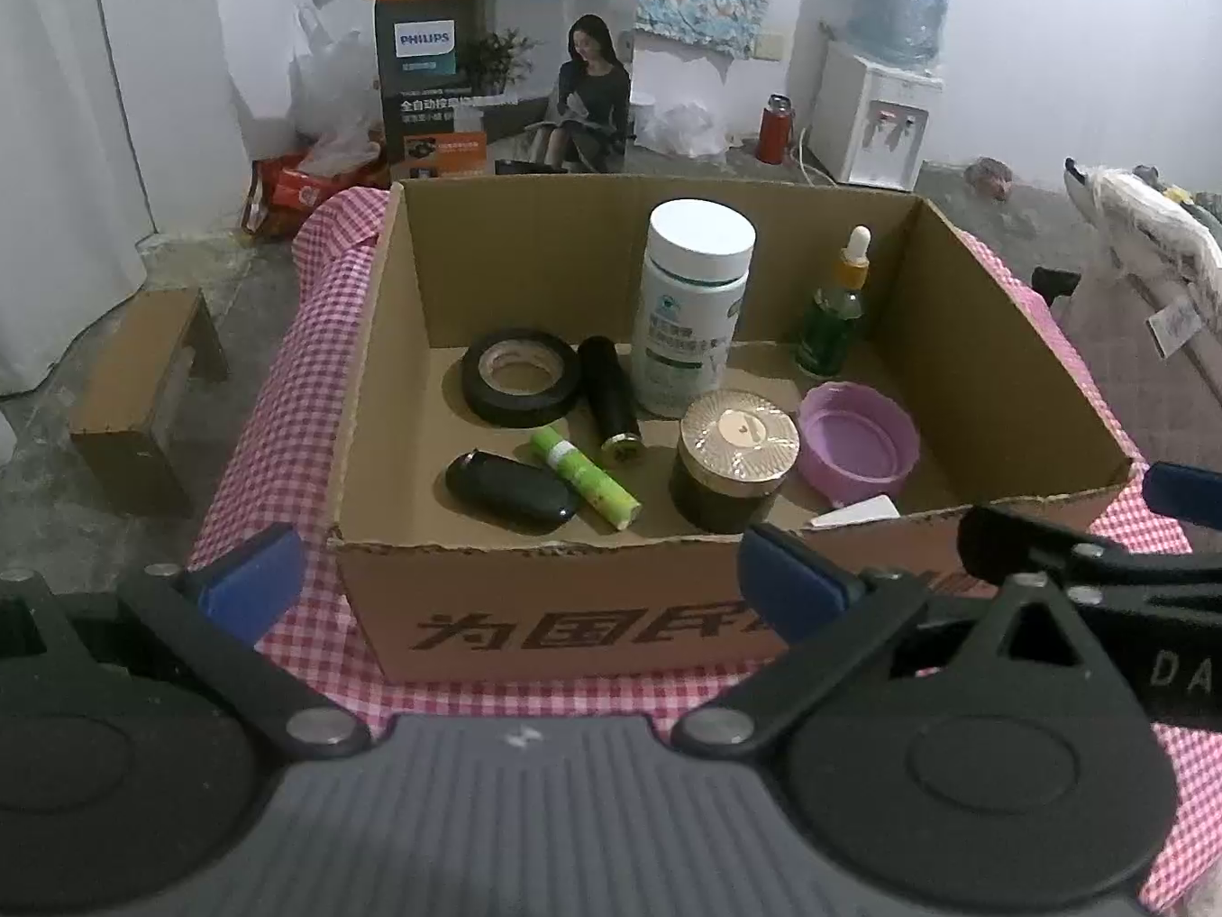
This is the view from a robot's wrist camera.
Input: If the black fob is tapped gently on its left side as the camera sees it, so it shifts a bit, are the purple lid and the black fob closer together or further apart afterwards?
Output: closer together
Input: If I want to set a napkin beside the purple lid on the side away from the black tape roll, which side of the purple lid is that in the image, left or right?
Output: right
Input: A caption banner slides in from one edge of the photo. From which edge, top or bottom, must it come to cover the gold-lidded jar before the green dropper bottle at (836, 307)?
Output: bottom
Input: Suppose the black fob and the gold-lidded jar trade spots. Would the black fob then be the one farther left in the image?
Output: no
